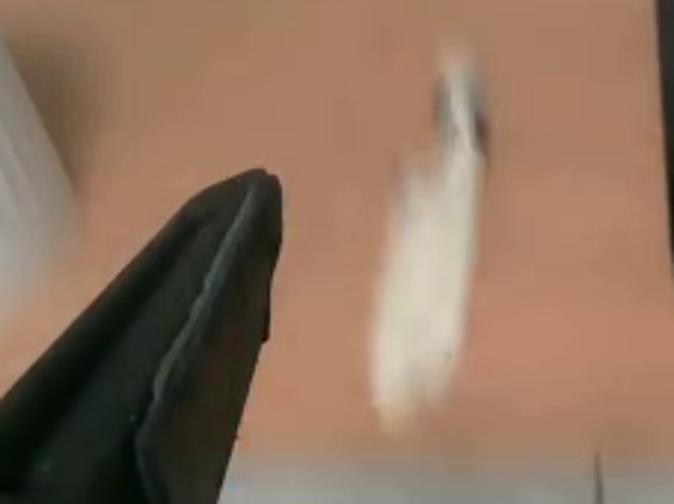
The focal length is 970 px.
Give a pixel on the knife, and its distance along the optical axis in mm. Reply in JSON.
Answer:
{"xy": [426, 244], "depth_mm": 509}

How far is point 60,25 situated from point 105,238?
260mm

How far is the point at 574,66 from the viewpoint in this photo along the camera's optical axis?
0.638 m

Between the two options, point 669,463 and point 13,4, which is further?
point 13,4

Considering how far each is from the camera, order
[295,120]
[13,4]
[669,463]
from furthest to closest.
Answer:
[13,4] > [295,120] > [669,463]

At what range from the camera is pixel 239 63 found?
27.36 inches

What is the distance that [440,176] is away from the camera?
1.783 ft

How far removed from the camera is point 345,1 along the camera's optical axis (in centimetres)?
74.8

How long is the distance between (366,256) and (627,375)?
0.511 feet

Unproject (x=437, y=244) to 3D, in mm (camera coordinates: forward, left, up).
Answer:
(506, -52, 4)

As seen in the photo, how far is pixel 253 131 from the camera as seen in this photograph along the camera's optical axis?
0.631 m

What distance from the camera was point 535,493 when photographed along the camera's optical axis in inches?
18.72

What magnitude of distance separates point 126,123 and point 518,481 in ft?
1.136

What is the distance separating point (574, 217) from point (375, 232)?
0.109 metres

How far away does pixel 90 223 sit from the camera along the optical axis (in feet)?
1.921

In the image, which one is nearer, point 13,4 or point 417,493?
point 417,493

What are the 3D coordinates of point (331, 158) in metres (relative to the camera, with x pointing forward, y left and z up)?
(0.600, 0.002, 0.056)

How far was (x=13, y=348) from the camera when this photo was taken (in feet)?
1.691
